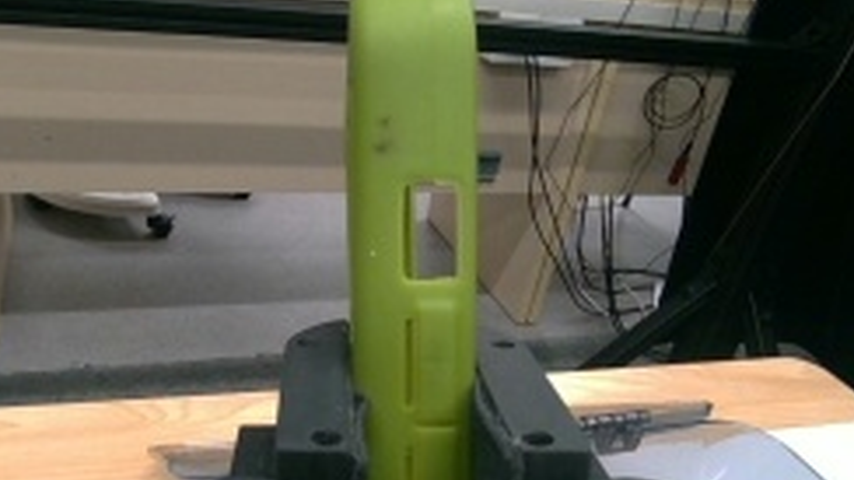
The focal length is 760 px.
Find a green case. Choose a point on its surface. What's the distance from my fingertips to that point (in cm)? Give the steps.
Where the fingertips would meet: pixel (388, 393), depth ≈ 11.4 cm
Green case: pixel (411, 22), depth ≈ 8.7 cm
Forward = object depth - fingertip depth = 8.7 - 11.4 = -2.7 cm
Right of the fingertips ≈ 0.0 cm
Down from the fingertips ≈ -4.4 cm
Distance = √(forward² + right² + down²) = √((-2.7)² + 0.0² + (-4.4)²) = 5.2 cm
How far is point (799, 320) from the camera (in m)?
1.419
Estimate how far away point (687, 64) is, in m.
1.128
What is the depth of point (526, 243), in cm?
172.5
